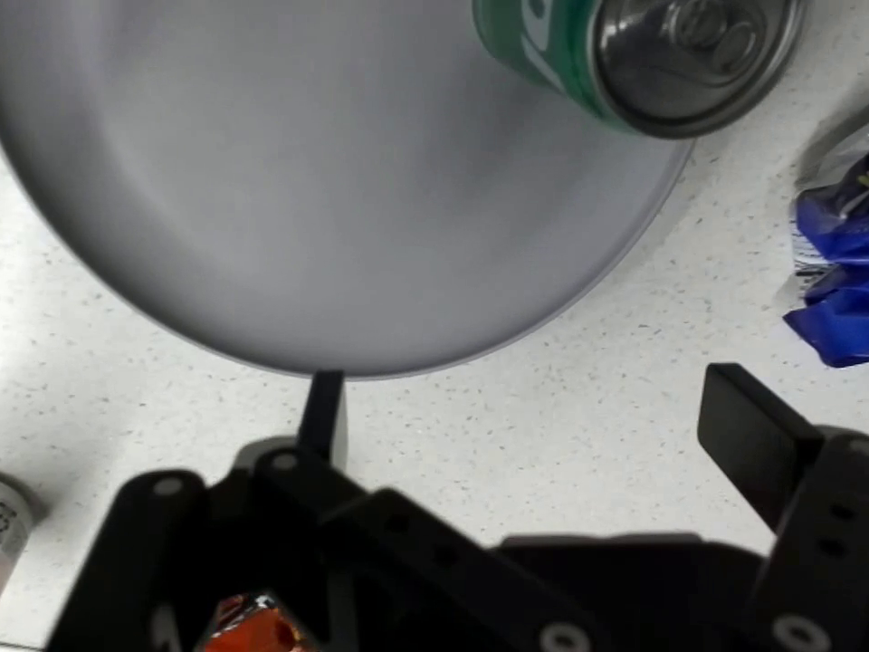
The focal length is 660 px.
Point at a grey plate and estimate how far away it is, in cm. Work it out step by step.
Location: (347, 202)
Edge pixels: (25, 187), (669, 187)
Size in pixels = 669 - 25 = 644 px
True size ≈ 25.0 cm
Depth = focal length · true size / size in pixels = 660 · 25.0 / 644 = 25.6 cm
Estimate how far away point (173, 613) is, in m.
0.09
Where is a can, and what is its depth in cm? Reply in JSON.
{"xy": [669, 64], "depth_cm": 15.4}
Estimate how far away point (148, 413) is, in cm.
32.4
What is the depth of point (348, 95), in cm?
25.2
